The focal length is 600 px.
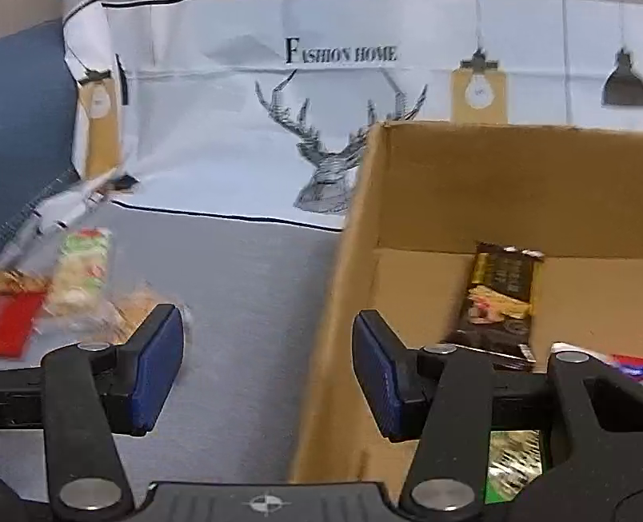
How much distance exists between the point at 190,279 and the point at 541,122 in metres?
0.40

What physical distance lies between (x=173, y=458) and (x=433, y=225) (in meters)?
0.25

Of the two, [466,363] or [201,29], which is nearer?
[466,363]

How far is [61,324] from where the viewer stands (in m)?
0.41

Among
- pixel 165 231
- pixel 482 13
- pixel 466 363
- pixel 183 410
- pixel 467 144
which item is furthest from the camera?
pixel 482 13

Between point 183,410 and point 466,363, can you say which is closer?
point 466,363

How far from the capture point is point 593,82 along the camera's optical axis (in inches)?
23.03

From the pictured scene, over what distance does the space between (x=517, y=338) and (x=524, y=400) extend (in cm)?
26.2

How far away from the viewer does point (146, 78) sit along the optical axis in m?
0.66

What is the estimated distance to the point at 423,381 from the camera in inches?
3.94

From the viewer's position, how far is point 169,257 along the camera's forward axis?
503 mm

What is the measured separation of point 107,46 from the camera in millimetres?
596

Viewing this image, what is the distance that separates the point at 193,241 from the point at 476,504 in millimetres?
482

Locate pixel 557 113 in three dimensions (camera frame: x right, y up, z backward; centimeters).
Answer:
(25.8, 15.2, -59.7)

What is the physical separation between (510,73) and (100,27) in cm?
45.6

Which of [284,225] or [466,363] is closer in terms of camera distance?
[466,363]

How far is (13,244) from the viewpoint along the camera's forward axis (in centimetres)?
49.4

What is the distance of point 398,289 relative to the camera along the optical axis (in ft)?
1.38

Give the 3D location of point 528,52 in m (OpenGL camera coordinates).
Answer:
(0.229, 0.219, -0.593)

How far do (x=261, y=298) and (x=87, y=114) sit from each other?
0.29 m

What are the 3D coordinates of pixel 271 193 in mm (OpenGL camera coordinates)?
(-50, 69, -600)

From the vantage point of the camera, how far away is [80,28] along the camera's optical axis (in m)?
0.58

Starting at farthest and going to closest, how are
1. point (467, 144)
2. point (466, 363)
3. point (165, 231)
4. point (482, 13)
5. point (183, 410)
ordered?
point (482, 13) → point (165, 231) → point (467, 144) → point (183, 410) → point (466, 363)
